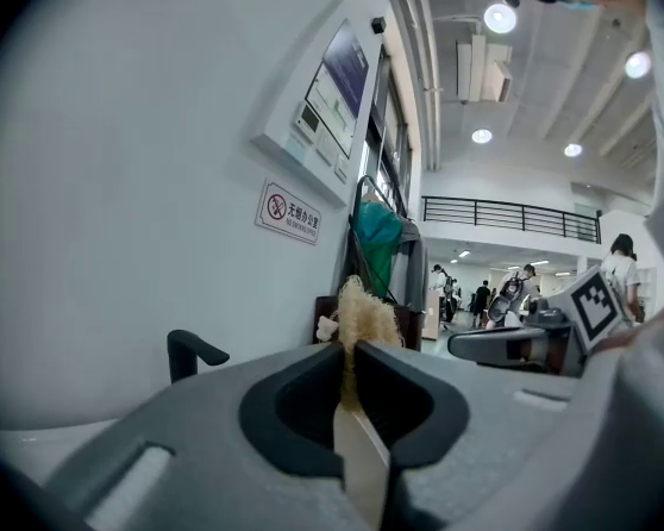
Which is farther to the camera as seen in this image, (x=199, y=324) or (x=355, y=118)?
(x=355, y=118)

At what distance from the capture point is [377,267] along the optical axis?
0.813 meters

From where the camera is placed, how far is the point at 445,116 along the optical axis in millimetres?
3262

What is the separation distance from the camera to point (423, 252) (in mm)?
801

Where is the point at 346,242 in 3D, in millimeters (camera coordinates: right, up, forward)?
(59, 93, 713)

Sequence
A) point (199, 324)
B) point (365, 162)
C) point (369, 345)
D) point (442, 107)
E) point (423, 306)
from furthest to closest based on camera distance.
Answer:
point (442, 107) → point (365, 162) → point (423, 306) → point (199, 324) → point (369, 345)

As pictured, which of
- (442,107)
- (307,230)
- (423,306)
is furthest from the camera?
(442,107)

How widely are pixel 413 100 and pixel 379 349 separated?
4.395 m

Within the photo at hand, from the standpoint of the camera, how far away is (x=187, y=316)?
0.929ft

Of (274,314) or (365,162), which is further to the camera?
(365,162)

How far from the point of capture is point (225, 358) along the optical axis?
0.599ft

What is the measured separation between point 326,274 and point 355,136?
591mm

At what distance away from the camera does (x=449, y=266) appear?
5224 mm

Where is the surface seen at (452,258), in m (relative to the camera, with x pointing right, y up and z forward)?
(3.914, 0.189, 5.104)

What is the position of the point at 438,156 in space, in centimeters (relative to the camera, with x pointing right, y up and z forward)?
(301.2, 314.3, 413.7)

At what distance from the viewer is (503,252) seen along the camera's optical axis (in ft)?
13.392

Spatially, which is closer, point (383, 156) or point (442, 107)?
point (383, 156)

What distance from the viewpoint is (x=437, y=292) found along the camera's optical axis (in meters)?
3.236

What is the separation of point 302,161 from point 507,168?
6.533 meters

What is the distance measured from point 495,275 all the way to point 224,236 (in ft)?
22.727

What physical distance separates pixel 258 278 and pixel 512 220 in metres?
6.345

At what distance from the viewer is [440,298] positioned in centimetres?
369.1

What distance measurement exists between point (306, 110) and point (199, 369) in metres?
0.646
